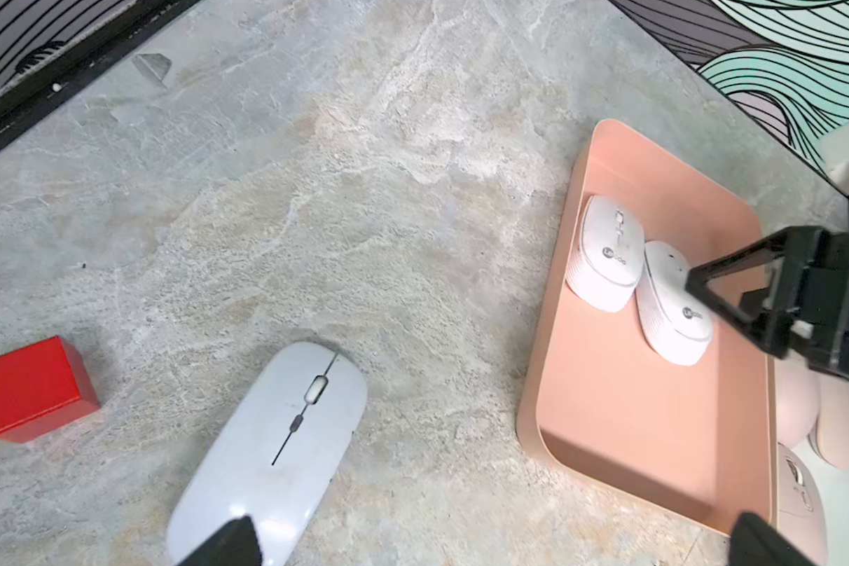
The white mouse located at 270,466 lies roughly 169 mm from the fingertips.
To center on the small red block, the arm must translate left.
The approach depth from the fingertips to the small red block is about 89 mm.
